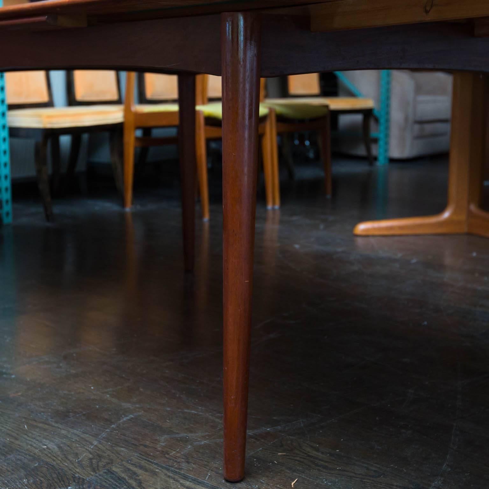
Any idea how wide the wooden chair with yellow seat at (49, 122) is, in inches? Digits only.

16.8

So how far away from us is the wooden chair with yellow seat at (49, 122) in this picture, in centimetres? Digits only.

402.3

